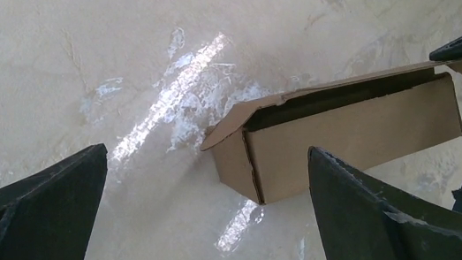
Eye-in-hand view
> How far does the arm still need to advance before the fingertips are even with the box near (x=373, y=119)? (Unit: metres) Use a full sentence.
Along the gripper's pointing direction, the box near (x=373, y=119) lies ahead of the fingertips by 0.070m.
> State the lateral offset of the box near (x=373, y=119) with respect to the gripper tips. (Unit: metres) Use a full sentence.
The lateral shift required before the jaws line up with the box near (x=373, y=119) is 0.115m right.
